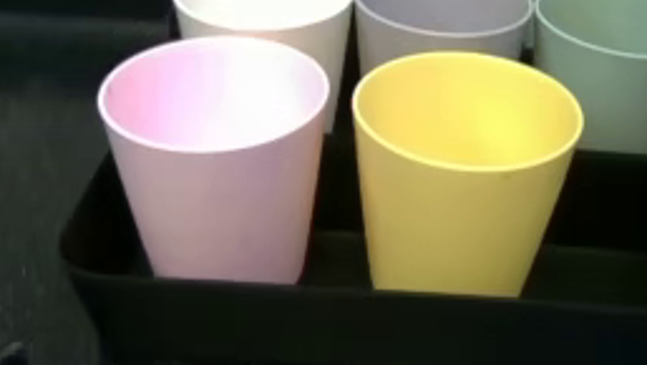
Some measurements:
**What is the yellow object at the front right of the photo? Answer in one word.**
Cup

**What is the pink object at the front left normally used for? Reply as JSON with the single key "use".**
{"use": "holding drinks"}

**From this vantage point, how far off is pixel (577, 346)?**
0.264 meters

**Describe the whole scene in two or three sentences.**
Five plain cups stand close together in a black tray or bin. A pink one and a yellow one are at the front, with whitish, greyish and pale green ones behind them. The surroundings are dark, and light shines brightly into the pink cup.

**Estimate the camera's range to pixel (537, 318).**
0.256 meters

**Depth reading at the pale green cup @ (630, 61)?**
0.311 meters

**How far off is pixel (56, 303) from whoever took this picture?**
0.319 meters

